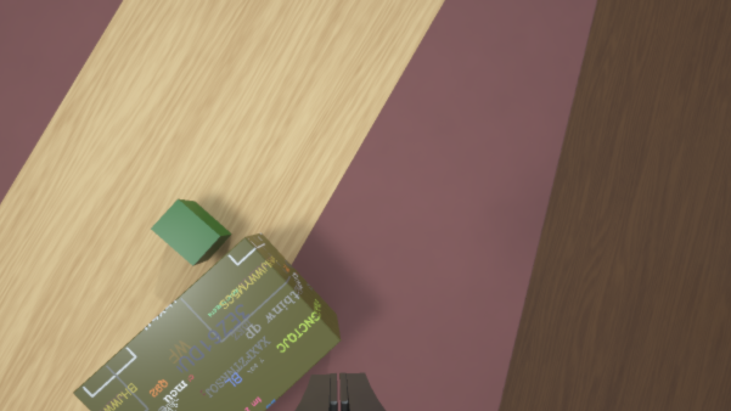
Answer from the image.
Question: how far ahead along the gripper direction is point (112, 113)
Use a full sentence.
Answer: Projected onto the approach axis, the distance from the fingertips to point (112, 113) comes to 223 millimeters.

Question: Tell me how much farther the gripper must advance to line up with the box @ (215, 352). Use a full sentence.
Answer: Only counting the approach direction, the box @ (215, 352) is forward of the fingertip plane by 152 millimeters.

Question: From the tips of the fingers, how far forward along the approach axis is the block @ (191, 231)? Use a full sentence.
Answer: Ignoring sideways offset, the block @ (191, 231) is ahead of the fingertips along the gripper's axis by 186 millimeters.

